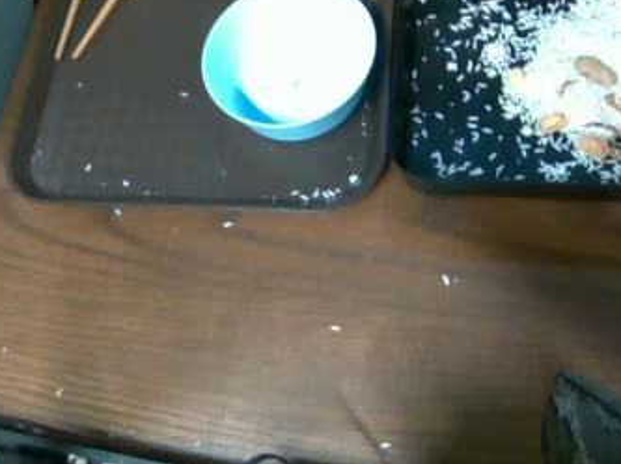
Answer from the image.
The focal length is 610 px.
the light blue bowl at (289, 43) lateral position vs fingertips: Right 0.037 m.
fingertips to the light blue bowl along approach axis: 0.387 m.
